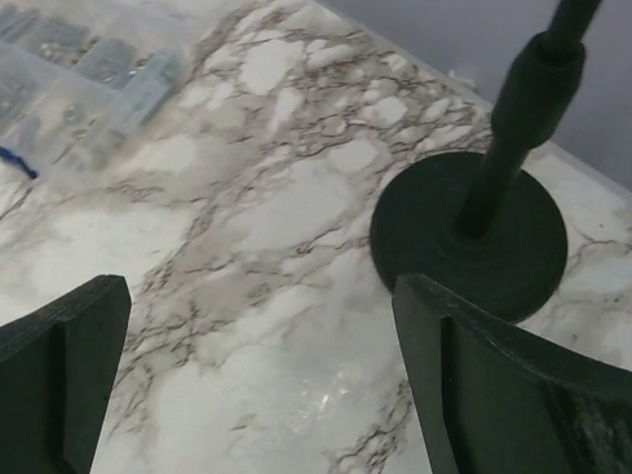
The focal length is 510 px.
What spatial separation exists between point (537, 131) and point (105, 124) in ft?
0.892

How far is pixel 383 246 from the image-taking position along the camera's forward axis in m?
0.296

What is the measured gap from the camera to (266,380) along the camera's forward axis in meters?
0.277

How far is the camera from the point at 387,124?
1.130ft

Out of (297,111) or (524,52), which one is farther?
(297,111)

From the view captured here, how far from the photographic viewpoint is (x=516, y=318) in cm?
27.8

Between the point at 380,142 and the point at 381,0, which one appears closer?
the point at 380,142

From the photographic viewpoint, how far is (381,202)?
0.307 metres

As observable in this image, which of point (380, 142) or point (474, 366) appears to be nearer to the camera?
point (474, 366)

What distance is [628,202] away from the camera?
1.028 ft

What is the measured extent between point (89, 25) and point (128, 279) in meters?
0.230

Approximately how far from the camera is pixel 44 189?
335 millimetres

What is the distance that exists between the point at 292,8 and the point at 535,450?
38.9cm

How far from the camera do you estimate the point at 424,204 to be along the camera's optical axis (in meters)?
0.304

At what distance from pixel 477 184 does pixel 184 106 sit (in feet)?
0.709

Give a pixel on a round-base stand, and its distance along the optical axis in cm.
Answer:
(467, 244), 29.1 cm

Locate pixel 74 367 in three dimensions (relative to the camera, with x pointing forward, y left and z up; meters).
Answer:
(0.110, 0.054, -0.029)

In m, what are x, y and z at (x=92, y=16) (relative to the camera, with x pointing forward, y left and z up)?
(0.401, 0.185, 0.183)
